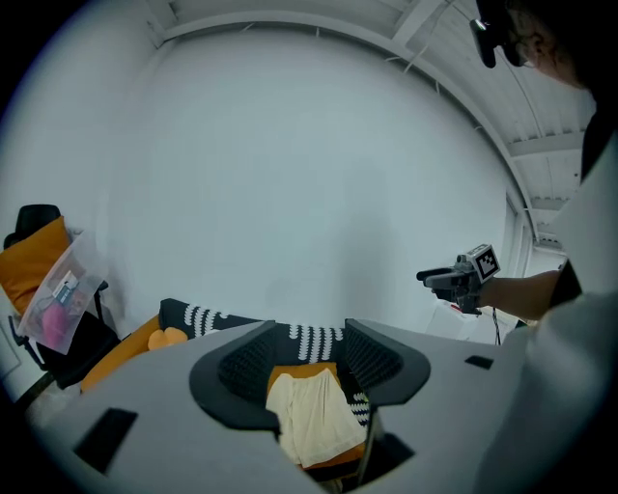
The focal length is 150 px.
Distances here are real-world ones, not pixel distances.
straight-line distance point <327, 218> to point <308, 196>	14.1 cm
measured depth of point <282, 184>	64.7 cm
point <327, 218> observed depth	69.5 cm
